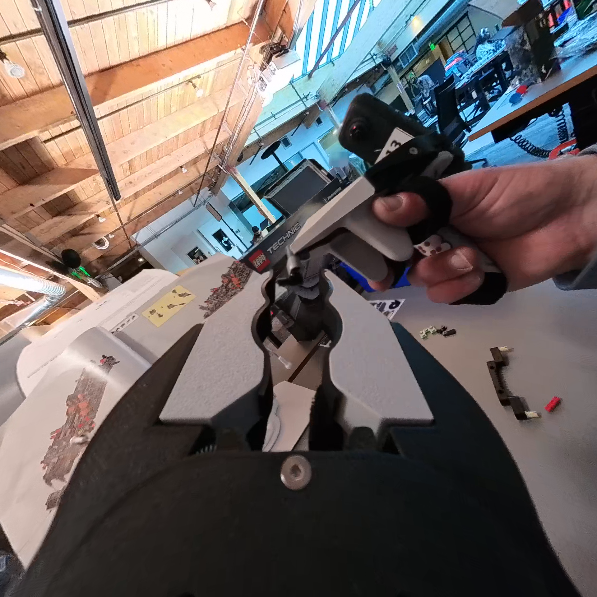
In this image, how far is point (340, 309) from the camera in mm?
101

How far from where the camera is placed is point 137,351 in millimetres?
395

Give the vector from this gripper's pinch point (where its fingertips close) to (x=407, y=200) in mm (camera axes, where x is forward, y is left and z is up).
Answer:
(2, -67, 45)

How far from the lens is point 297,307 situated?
0.60 metres

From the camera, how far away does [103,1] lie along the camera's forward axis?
2.28 m

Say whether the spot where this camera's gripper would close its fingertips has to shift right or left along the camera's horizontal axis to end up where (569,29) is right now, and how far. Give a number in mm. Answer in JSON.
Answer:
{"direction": "right", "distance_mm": 1661}

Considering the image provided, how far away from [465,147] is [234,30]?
144.03 inches

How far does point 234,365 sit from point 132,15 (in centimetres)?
418.6

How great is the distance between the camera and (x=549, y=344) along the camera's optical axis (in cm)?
27.0

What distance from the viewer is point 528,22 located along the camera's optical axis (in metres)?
1.12

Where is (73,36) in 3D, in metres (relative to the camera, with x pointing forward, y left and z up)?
(2.351, 2.109, 2.456)

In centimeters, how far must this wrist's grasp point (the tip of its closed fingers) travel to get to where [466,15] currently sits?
751.5

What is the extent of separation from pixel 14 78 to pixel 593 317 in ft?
13.46

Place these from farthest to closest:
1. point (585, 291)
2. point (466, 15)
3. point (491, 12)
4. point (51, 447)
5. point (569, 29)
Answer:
1. point (466, 15)
2. point (569, 29)
3. point (491, 12)
4. point (51, 447)
5. point (585, 291)

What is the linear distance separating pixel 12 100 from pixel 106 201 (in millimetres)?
2521

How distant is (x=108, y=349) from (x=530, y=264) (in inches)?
19.28

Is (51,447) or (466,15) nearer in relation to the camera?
(51,447)

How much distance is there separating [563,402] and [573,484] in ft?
0.23

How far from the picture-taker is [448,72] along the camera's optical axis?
4677 mm

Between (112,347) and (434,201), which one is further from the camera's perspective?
(112,347)

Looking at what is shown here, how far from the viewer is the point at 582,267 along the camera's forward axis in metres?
0.16

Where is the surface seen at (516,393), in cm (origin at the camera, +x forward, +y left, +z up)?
(25.4, -22.1, -9.7)

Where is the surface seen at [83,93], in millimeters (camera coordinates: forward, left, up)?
(2371, 2038, 1938)

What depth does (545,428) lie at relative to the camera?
8.65 inches

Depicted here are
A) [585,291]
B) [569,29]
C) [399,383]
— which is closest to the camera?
[399,383]

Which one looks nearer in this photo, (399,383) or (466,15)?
(399,383)

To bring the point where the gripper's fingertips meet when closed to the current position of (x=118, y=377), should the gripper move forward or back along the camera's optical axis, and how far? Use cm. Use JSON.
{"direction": "forward", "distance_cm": 19.3}
